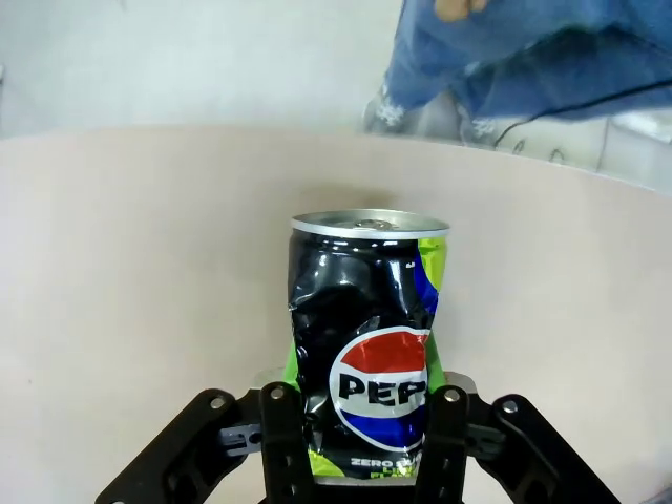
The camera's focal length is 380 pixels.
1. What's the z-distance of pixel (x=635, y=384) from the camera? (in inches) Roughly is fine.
8
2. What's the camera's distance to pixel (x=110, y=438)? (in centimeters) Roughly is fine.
19
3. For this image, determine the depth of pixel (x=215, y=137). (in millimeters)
159
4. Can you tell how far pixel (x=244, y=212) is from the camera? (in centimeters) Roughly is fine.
17
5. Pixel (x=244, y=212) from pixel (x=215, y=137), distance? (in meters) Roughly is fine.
0.04
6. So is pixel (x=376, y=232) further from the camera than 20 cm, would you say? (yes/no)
no
